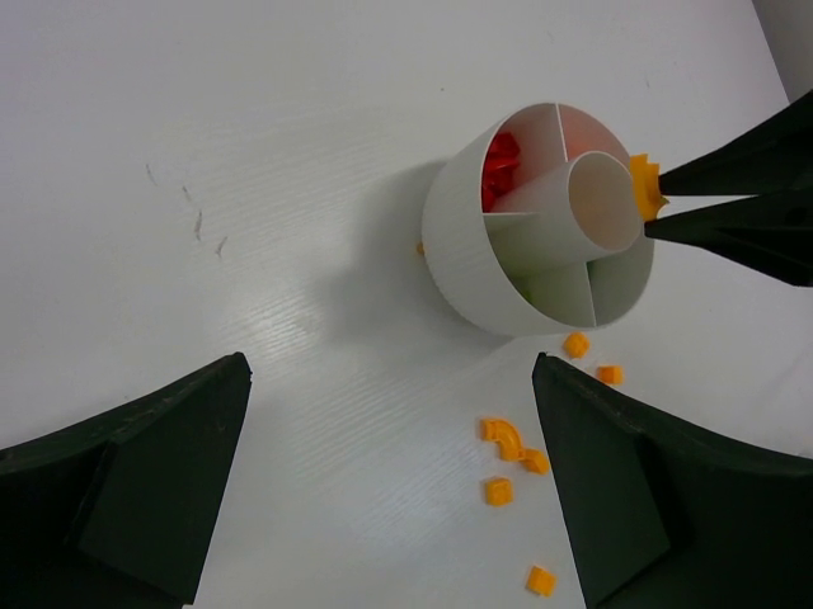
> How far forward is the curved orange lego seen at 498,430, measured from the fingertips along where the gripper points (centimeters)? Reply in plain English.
The approach depth from the fingertips to the curved orange lego seen at 498,430 is about 8.4 centimeters.
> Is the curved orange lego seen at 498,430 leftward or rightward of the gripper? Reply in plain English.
With respect to the fingers, the curved orange lego seen at 498,430 is located on the right.
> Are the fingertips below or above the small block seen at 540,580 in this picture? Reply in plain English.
In the picture, the fingertips are above the small block seen at 540,580.
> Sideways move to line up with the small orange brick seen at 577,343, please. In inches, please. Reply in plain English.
The off-center distance of the small orange brick seen at 577,343 from the gripper centerline is 5.8 inches to the right.
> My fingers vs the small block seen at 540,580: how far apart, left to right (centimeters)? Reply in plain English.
Lining my fingers up with the small block seen at 540,580 takes a sideways move of 10.3 centimeters to the right.
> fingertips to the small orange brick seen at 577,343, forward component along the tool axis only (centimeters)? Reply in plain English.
The remaining forward travel before the fingers are even with the small orange brick seen at 577,343 is 15.9 centimeters.
